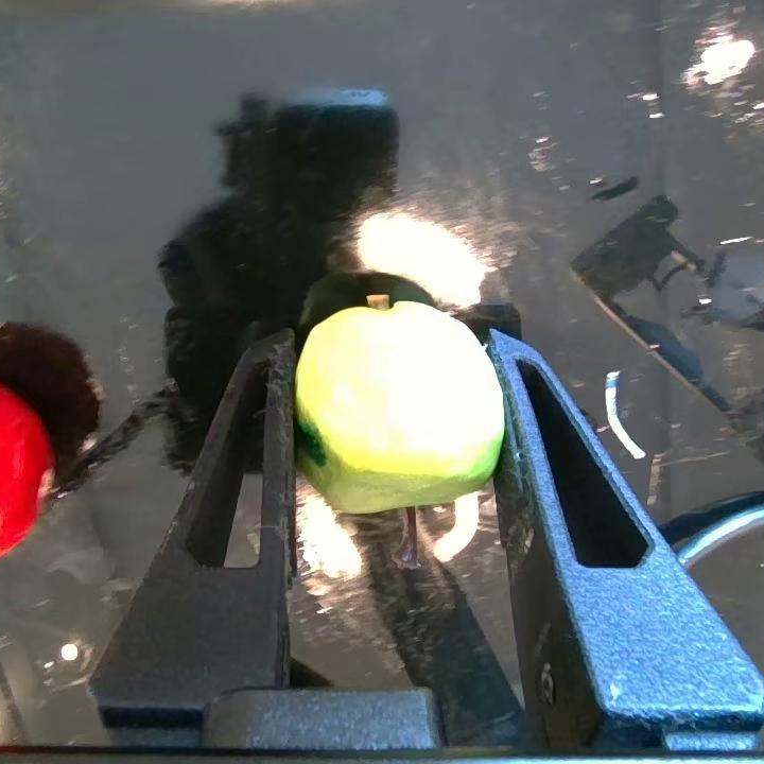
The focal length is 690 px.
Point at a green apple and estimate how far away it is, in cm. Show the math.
Pixel: (399, 404)
Edges: (386, 307), (409, 506)
Size in pixels = sqrt((409 - 386)^2 + (506 - 307)^2) = 200 px
True size: about 2.9 cm
Distance = focal length * true size / size in pixels = 690 * 2.9 / 200 = 10.0 cm
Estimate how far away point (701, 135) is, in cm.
11.6
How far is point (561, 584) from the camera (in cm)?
7.5
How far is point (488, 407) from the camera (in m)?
0.096
